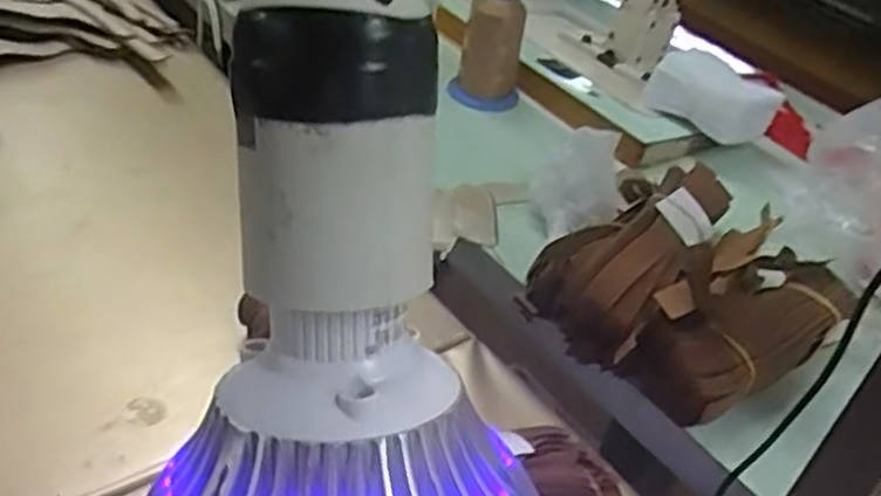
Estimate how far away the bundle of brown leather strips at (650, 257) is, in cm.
57.7
